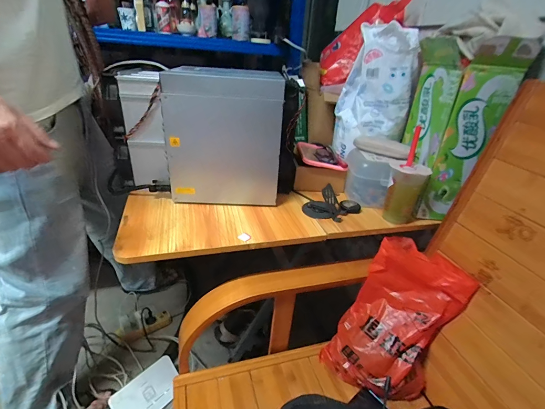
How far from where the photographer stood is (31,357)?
2.335 ft

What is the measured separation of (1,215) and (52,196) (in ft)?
0.321

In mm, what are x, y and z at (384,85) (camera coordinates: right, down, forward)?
(299, -315, 788)

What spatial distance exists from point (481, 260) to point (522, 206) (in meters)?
0.122

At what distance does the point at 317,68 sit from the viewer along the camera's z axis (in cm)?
93.4

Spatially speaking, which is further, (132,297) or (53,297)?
(132,297)

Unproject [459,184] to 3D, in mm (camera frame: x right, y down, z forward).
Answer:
(427, -45, 678)

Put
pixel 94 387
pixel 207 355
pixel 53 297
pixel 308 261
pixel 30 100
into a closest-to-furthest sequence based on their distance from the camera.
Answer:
1. pixel 30 100
2. pixel 53 297
3. pixel 94 387
4. pixel 207 355
5. pixel 308 261

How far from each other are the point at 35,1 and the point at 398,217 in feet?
2.775

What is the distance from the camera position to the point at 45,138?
0.423 m

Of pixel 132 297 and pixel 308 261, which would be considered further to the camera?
pixel 308 261

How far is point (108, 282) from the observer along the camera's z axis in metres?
1.189

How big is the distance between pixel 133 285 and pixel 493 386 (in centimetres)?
118.9

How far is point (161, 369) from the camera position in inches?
36.58

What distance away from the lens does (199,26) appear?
169.6 cm

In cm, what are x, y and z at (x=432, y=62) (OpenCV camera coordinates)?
(38.5, -34.2, 71.2)

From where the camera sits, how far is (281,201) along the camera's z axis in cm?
76.2

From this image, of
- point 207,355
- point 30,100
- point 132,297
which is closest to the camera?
point 30,100

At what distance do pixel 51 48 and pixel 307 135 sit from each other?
29.79 inches

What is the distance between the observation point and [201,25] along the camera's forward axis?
1.642 metres

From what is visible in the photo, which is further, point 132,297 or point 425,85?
point 132,297

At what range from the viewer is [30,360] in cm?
71.0

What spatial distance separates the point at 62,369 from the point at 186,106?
772 mm
